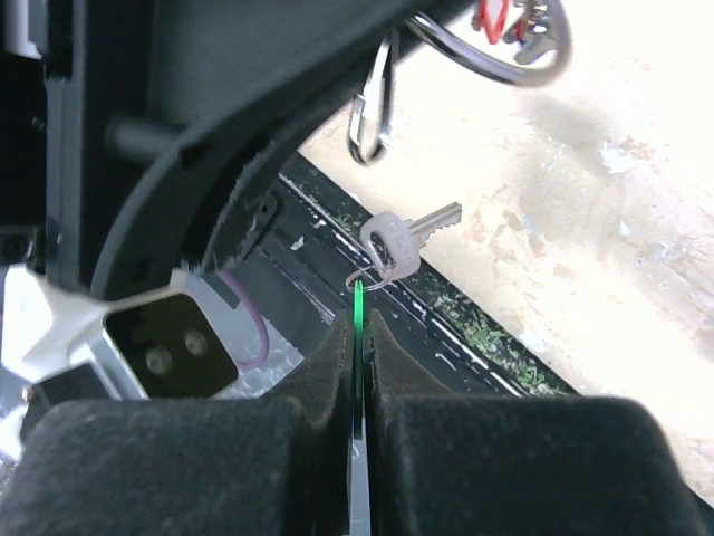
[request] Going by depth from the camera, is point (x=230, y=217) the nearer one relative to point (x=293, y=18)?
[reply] No.
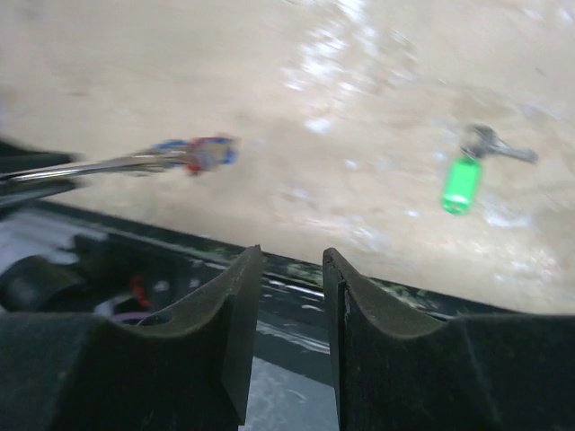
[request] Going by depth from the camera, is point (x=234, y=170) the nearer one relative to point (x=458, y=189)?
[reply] No.
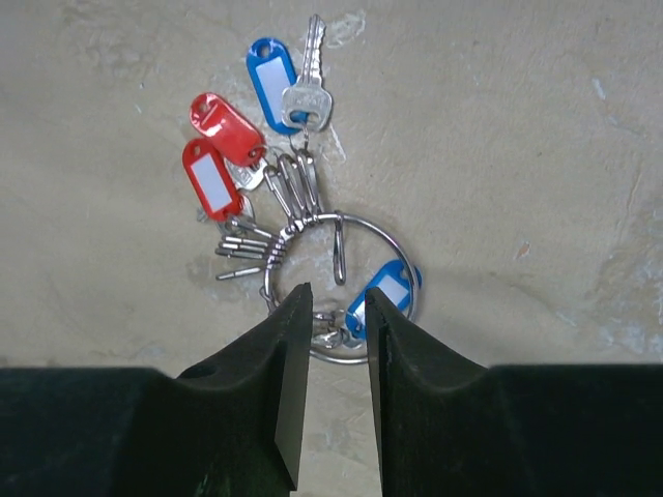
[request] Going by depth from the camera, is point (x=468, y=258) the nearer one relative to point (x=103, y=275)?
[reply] Yes.
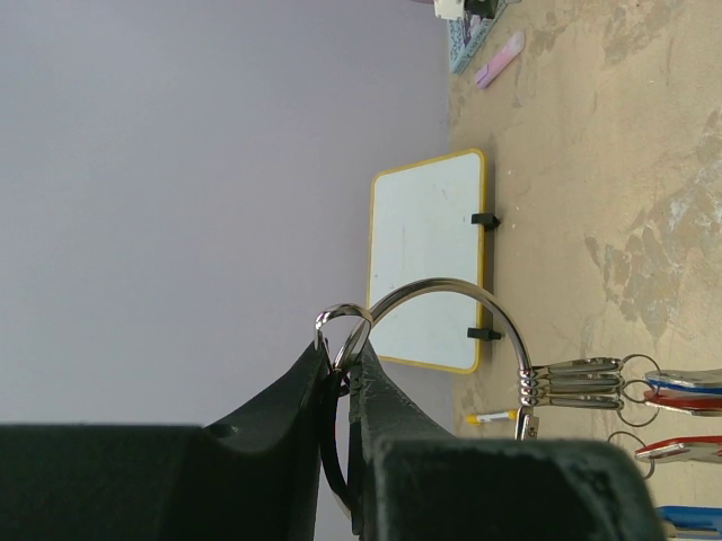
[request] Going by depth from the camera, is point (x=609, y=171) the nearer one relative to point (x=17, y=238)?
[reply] Yes.
